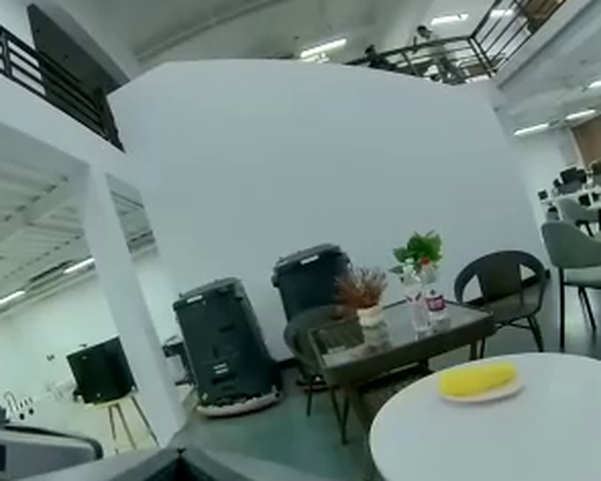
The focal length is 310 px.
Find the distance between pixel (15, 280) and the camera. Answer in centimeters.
386
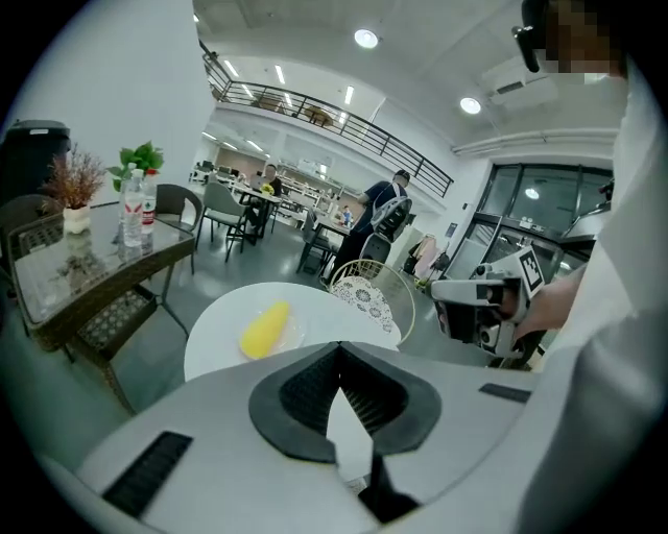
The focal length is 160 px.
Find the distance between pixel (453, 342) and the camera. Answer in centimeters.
217
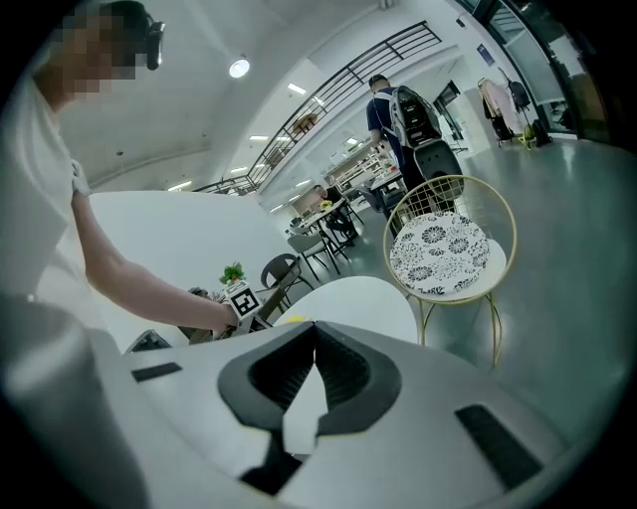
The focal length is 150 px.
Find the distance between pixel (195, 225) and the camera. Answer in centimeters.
234
